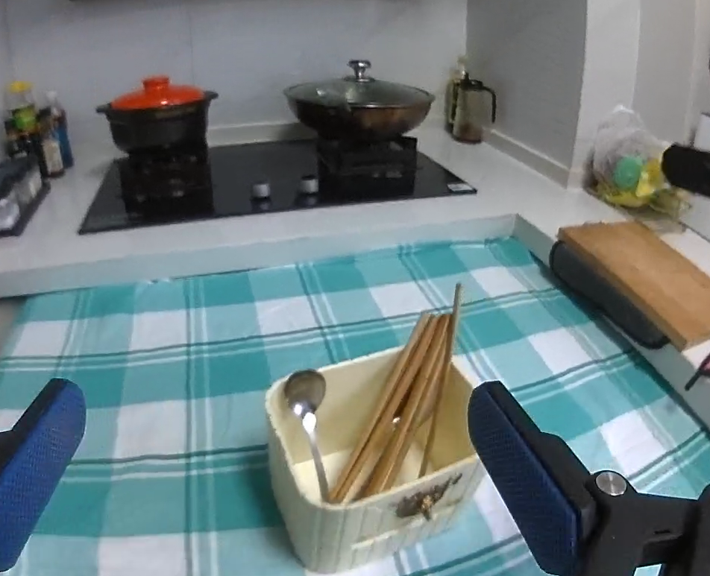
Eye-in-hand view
In terms of distance to the camera, between the teal checked tablecloth seen at (203, 356) and the orange-lidded pot seen at (159, 118) the larger belongs to the orange-lidded pot.
Comparing the wok seen at (360, 106) with the cream utensil box seen at (379, 513), the object at greater depth is the wok.
The distance from the camera to the metal spoon seen at (306, 408) is 358 millimetres.
From the lens, the stove seen at (278, 192) is about 833 millimetres away.
For the point at (102, 447) versus the wooden cutting board seen at (651, 282), the deeper object is the wooden cutting board seen at (651, 282).
Taking the point at (141, 266) as the reference, the point at (45, 149) is farther away by 218 millimetres.
